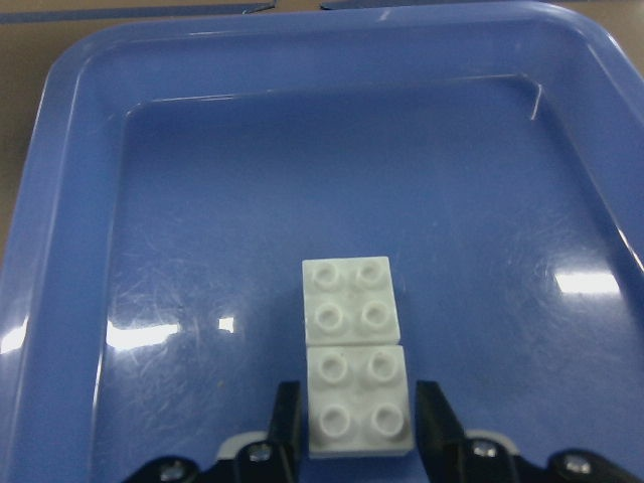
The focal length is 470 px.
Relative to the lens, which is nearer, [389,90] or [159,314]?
[159,314]

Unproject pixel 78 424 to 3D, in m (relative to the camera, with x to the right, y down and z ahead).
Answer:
(-0.081, 0.061, 0.155)

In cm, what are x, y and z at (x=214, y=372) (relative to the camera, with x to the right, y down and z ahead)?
(-4.0, 4.8, 17.1)

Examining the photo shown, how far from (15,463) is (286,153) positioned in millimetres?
157

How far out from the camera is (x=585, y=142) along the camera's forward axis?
0.747 ft

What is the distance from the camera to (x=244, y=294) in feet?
0.615

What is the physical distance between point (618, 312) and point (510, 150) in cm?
8.9

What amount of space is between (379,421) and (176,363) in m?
0.077

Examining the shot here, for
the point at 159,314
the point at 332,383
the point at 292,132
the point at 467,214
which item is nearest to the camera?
the point at 332,383

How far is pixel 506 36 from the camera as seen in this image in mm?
242

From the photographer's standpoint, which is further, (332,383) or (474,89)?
(474,89)

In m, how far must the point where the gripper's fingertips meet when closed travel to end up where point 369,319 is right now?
0.031

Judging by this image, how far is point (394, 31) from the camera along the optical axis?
9.15 inches

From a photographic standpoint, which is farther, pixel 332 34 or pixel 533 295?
pixel 332 34

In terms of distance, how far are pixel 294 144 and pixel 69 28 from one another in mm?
160

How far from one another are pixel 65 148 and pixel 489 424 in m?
0.189

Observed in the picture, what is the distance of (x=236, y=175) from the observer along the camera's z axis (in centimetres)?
21.8

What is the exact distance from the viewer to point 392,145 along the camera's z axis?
230mm

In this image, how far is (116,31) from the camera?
220mm

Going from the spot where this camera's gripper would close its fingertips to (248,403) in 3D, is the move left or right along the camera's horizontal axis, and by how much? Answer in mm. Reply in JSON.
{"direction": "left", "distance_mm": 39}

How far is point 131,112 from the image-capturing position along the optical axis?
0.770ft

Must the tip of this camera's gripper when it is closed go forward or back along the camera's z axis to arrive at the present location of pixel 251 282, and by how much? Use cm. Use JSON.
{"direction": "forward", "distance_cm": 3.0}

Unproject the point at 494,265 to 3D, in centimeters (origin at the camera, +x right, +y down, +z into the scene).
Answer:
(7.2, 1.0, 19.7)

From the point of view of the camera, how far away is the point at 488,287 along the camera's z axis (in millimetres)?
192

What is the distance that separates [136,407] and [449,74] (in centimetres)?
21.9

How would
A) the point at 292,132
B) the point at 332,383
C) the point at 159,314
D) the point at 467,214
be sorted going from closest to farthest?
1. the point at 332,383
2. the point at 159,314
3. the point at 467,214
4. the point at 292,132

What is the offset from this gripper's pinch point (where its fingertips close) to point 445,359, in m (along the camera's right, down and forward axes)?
(0.034, -0.013, 0.016)
